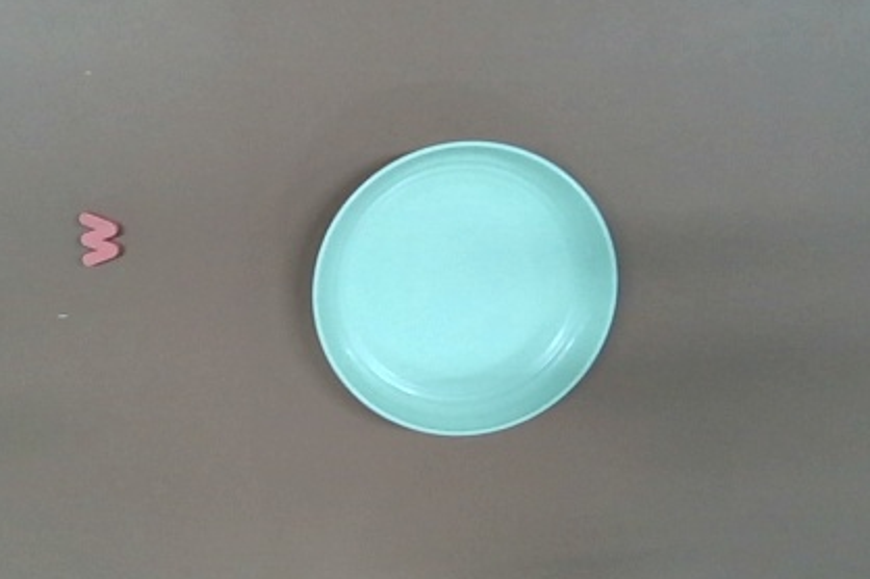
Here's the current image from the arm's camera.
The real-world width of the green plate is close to 19.8cm.
